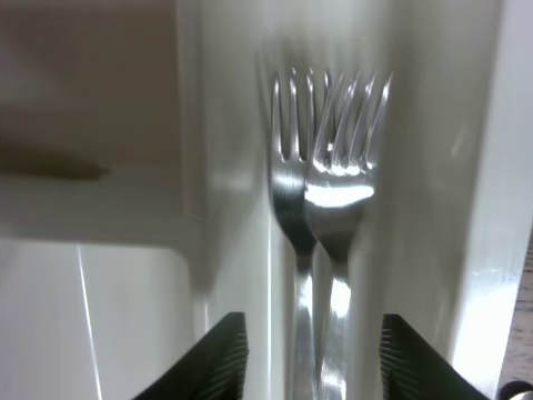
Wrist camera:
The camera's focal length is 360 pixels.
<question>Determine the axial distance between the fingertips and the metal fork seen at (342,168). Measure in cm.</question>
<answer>6.2</answer>
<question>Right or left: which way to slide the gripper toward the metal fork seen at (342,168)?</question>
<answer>right</answer>
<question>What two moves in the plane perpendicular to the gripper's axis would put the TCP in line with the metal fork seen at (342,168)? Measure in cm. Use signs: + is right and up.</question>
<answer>1.3, 2.3</answer>
